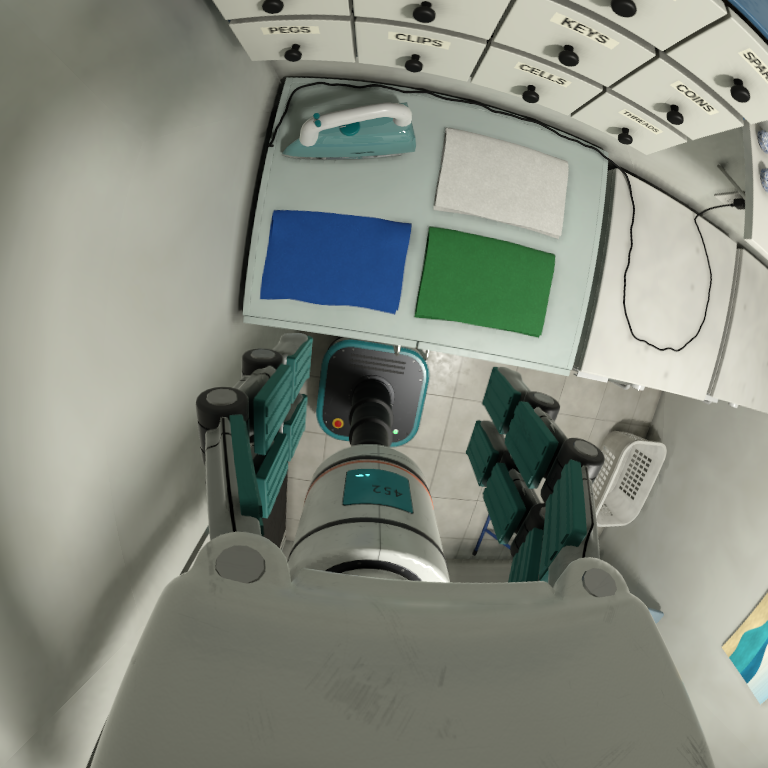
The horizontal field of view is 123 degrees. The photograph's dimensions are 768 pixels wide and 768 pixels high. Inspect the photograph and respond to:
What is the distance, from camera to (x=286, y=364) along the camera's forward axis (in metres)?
0.126

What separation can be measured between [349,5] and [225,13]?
0.140 metres

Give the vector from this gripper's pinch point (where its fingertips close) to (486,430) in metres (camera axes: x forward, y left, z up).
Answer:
(0.009, -0.041, -0.008)

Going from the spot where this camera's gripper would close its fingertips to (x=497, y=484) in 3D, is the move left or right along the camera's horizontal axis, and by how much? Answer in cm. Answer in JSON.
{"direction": "right", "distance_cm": 3.9}

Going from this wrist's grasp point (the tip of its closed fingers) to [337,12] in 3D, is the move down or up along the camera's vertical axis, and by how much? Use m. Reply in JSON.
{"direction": "up", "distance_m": 0.403}

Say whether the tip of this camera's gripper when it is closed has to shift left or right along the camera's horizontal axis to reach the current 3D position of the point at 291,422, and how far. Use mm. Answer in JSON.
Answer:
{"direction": "left", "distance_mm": 42}

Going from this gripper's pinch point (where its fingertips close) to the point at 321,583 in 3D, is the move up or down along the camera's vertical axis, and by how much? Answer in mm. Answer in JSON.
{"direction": "down", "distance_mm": 18}

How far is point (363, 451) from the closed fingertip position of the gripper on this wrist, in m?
0.630

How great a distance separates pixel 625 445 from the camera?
1632 mm

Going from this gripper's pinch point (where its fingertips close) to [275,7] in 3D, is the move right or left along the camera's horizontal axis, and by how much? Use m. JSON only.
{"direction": "left", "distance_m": 0.111}

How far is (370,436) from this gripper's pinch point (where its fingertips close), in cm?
89.4

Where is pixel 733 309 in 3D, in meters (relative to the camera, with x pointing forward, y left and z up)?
(0.798, -1.215, 0.259)

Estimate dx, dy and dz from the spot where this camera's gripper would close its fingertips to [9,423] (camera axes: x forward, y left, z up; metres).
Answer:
(0.046, 0.345, -0.023)

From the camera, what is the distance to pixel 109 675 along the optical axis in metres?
0.287

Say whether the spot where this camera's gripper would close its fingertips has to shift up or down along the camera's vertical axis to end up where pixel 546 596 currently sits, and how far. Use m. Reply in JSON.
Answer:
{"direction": "down", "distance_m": 0.024}

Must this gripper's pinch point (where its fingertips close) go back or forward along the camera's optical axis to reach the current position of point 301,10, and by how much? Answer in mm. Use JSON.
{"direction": "forward", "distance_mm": 73}

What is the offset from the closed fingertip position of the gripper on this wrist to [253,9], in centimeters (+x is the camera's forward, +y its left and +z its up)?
(6.3, 14.5, 41.4)

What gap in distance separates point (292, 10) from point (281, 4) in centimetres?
3.7

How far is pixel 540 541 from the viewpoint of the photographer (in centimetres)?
9.7
